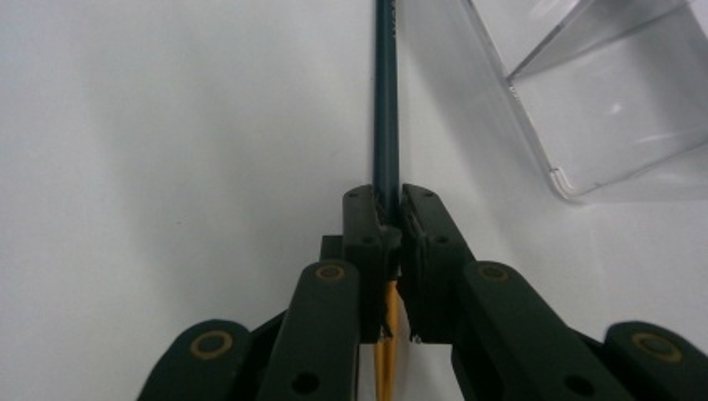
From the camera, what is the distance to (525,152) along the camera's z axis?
0.361 feet

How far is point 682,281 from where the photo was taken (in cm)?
10.6

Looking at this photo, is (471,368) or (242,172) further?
(242,172)

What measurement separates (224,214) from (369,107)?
57 mm

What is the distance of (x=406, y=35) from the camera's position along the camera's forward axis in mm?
113

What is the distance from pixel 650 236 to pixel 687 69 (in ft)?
0.17

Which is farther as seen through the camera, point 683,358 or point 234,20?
point 234,20

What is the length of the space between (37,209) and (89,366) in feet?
0.18

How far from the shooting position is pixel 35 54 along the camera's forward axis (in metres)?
0.12

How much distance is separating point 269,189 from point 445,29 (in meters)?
0.07

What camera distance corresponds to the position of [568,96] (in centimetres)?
10.8

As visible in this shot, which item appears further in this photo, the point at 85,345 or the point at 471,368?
the point at 85,345

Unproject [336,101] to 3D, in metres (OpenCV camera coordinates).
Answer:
(-0.005, -0.031, 0.114)

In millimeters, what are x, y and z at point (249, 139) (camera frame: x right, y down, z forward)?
(-33, -19, 115)

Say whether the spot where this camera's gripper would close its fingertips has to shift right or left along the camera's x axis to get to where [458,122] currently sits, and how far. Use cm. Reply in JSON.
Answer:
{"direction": "right", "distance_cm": 2.3}

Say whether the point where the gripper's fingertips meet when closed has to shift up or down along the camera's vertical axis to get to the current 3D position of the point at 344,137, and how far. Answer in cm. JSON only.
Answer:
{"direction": "up", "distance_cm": 2.6}

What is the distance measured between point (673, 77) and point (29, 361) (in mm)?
220

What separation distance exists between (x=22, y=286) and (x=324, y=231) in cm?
10.2

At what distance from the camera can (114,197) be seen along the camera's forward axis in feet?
0.39

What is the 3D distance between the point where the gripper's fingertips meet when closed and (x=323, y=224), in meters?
0.02

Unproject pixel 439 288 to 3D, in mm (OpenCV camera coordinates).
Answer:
(18, 18, 76)

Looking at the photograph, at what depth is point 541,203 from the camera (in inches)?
4.30

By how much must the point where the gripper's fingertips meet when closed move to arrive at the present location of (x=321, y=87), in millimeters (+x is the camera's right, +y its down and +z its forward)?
(-19, -42, 2)

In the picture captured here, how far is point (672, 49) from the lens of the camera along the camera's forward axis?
0.11 m

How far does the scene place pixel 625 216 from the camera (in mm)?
107
